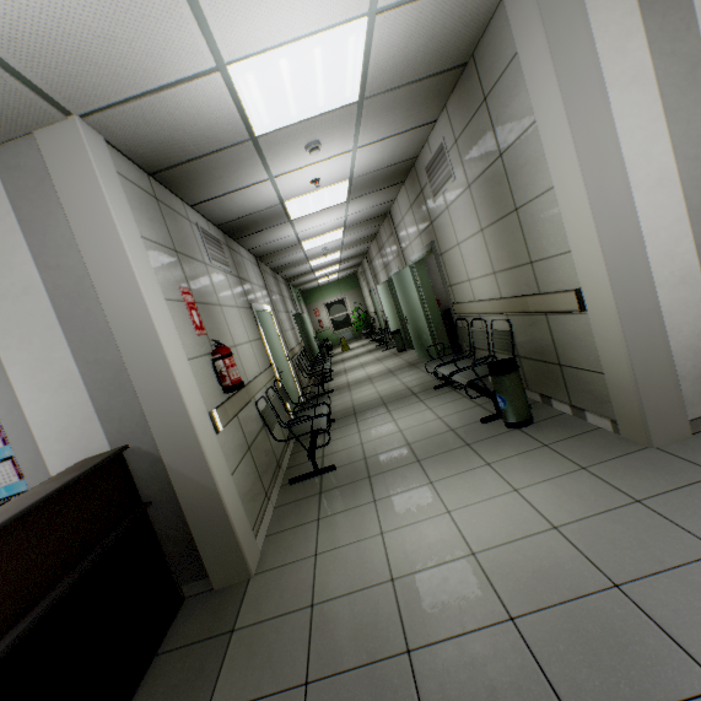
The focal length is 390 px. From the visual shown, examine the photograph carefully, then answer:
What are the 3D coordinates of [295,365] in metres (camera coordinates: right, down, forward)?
(-1.23, 0.34, 8.63)

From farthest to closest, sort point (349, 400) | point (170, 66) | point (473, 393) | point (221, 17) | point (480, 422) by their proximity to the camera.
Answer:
point (349, 400), point (473, 393), point (480, 422), point (170, 66), point (221, 17)

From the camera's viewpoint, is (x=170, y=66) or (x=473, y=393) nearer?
(x=170, y=66)

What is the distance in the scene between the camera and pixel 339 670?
1.82m

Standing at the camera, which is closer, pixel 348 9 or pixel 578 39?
pixel 348 9

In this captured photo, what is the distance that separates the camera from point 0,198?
2.50m

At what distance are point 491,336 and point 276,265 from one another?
6849 millimetres

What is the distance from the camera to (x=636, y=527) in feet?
7.02

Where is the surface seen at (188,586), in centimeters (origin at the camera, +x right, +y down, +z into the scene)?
(-117, 170, 276)

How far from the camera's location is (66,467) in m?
2.66

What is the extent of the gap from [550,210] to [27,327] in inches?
152

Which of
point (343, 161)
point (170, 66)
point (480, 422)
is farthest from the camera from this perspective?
point (343, 161)

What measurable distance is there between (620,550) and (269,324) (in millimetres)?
6054

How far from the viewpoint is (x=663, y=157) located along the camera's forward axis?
2.67 meters

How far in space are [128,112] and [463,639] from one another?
361cm

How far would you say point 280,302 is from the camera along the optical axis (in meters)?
10.1

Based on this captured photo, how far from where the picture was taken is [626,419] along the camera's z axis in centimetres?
296

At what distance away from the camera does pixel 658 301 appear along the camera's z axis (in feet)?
8.94

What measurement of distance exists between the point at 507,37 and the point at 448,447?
11.0 feet

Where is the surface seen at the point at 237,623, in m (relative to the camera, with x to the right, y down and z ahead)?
(-0.69, 1.67, 2.35)

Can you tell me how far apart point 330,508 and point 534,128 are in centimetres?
340

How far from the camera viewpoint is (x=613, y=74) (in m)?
2.61

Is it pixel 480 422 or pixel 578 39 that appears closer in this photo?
pixel 578 39
